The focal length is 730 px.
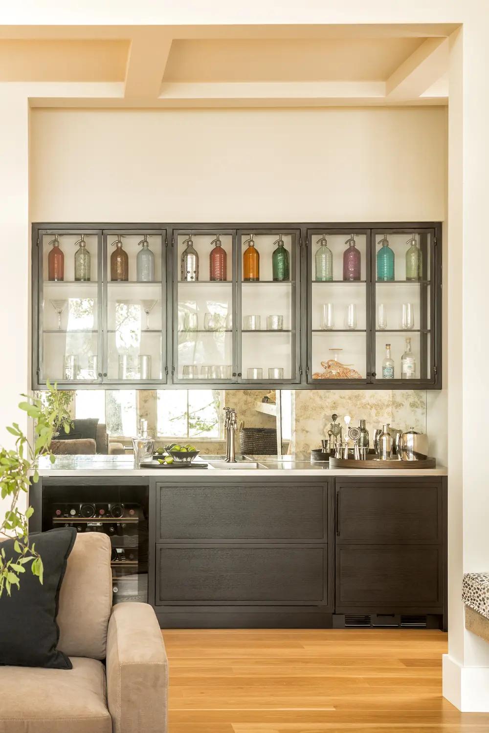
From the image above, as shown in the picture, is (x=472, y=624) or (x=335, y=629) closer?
(x=472, y=624)

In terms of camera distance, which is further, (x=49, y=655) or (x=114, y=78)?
(x=114, y=78)

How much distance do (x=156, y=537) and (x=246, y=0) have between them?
3.00 m

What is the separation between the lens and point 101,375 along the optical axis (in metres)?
4.66

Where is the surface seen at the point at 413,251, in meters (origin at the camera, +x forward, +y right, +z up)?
(4.83, 1.13, 0.76)

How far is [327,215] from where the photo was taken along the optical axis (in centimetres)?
488

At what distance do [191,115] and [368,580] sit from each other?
10.6 ft

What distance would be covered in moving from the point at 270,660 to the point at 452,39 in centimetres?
326

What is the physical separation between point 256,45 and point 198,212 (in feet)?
3.86

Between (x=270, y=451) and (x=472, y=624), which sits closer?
(x=472, y=624)

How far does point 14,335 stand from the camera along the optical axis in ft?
14.8

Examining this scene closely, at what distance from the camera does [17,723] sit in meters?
2.10

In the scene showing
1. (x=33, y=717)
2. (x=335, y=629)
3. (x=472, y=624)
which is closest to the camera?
(x=33, y=717)

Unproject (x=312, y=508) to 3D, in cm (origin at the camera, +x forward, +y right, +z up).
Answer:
(448, 42, -88)

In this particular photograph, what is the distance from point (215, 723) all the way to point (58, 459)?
91.3 inches

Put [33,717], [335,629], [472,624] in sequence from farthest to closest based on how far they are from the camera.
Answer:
[335,629]
[472,624]
[33,717]

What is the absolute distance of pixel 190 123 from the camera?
485 centimetres

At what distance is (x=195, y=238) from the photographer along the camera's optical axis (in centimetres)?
480

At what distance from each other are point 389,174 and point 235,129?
1.08 metres

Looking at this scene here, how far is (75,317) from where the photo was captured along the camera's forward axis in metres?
4.72

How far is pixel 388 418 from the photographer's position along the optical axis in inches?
200

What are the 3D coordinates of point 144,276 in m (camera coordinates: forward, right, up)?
(4.74, -0.65, 0.59)

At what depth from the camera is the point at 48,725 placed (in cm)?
209
